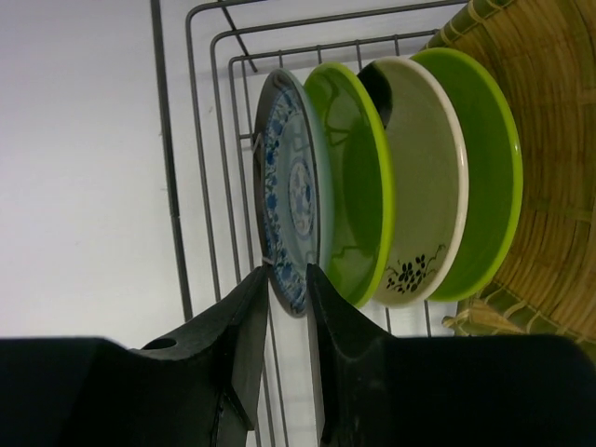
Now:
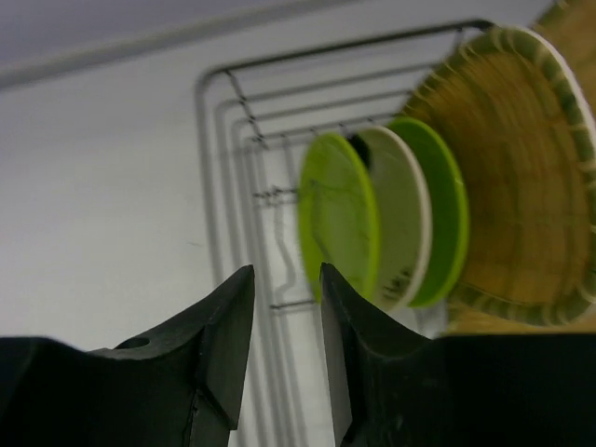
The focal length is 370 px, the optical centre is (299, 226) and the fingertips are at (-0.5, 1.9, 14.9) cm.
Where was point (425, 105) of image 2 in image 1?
[479, 30]
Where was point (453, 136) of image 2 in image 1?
[515, 80]
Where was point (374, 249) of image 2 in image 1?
[387, 229]
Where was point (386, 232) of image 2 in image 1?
[403, 210]
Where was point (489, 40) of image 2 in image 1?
out of view
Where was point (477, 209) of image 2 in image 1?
[529, 190]
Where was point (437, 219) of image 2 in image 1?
[474, 194]
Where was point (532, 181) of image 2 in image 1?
out of view
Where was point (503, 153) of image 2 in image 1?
[585, 118]
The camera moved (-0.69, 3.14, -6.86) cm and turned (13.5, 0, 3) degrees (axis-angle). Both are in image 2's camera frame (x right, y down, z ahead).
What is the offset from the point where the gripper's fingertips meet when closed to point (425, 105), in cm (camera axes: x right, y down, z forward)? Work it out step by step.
Same point in image 1: (479, 30)
Lens distortion: small
Corrected for the turn = (479, 30) rotated by (-13.5, 0, -3) degrees = (455, 123)
Parallax in x = 455 - 425 = 30 px
Pixels from centre = 455 - 299 = 156 px
Depth = (focal length * move right - pixels from centre * move ahead) / parallax = (370 * (-0.69) - 156 * (-6.86)) / 30 = (-255.3 - (-1070.16)) / 30 = 814.86 / 30 = 27.2 cm
Right of the camera = (x - centre x) * depth / focal length = (425 - 299) * 27.2 / 370 = 9.3 cm
Down from the camera = (y - centre y) * depth / focal length = (105 - 226) * 27.2 / 370 = -8.9 cm
Offset = (right, down, depth) - fingertips = (9.3, -8.9, 27.2) - (-0.5, 1.9, 14.9) = (9.8, -10.8, 12.3) cm
Between the fingers? no
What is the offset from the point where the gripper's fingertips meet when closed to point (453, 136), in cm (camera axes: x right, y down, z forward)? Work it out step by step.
Same point in image 1: (515, 80)
Lens distortion: small
Corrected for the turn = (515, 80) rotated by (-13.5, 0, -3) degrees = (496, 164)
Parallax in x = 496 - 453 = 43 px
Pixels from centre = 496 - 299 = 197 px
Depth = (focal length * move right - pixels from centre * move ahead) / parallax = (370 * (-0.69) - 197 * (-6.86)) / 43 = (-255.3 - (-1351.42)) / 43 = 1096.12 / 43 = 25.5 cm
Right of the camera ~ 10.8 cm
Down from the camera ~ -6.3 cm
Offset = (right, down, depth) - fingertips = (10.8, -6.3, 25.5) - (-0.5, 1.9, 14.9) = (11.3, -8.2, 10.6) cm
Between the fingers? no
